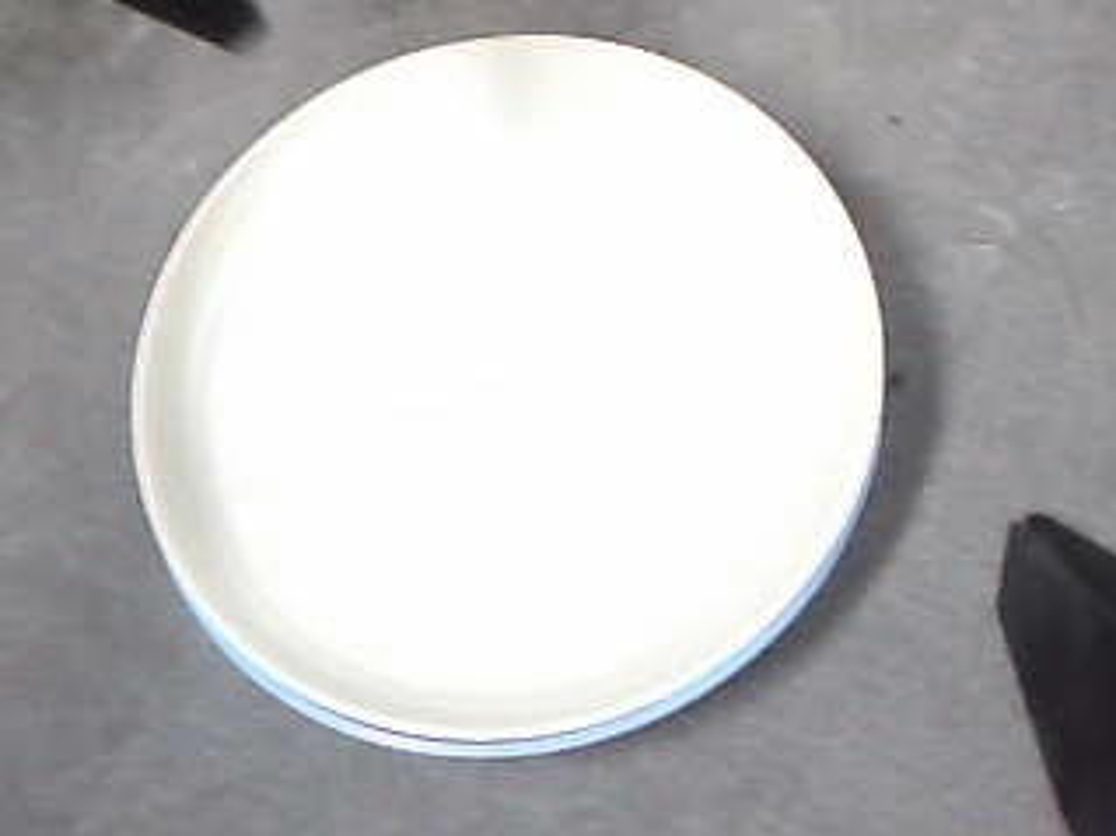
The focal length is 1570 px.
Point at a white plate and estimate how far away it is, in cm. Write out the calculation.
Pixel: (516, 372)
Edges: (131, 397), (886, 397)
Size in the image = 886 - 131 = 755 px
Real size ≈ 20.5 cm
Distance = focal length × real size / size in the image = 1570 × 20.5 / 755 = 42.6 cm
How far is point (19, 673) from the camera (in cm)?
43.4
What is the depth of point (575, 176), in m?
0.471
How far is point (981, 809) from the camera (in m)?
0.364
